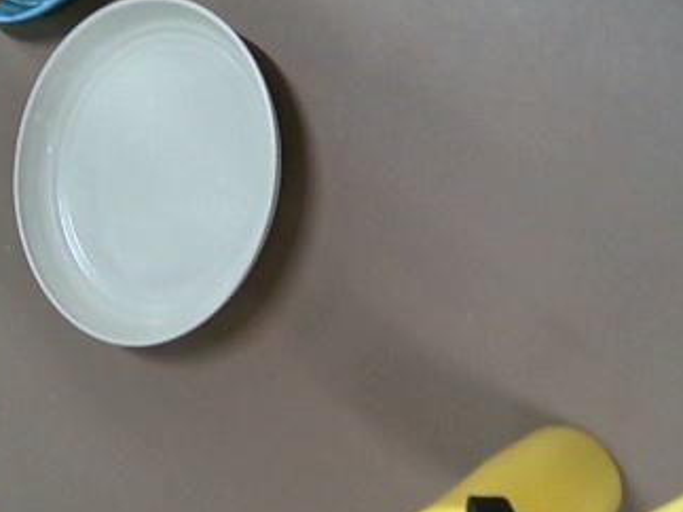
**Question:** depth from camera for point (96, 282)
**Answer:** 48.6 centimeters.

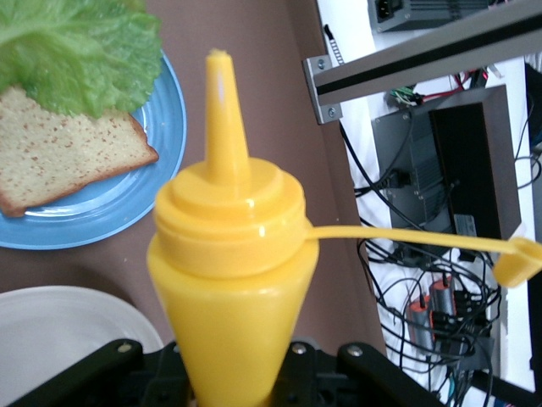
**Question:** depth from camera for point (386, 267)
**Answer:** 52.4 centimeters.

